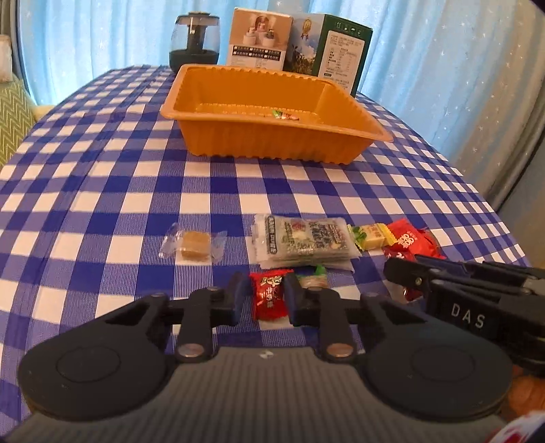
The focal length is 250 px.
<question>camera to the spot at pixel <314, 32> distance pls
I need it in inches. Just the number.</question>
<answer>16.9</answer>
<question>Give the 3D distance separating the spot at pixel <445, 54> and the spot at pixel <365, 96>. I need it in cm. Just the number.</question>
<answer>43.1</answer>
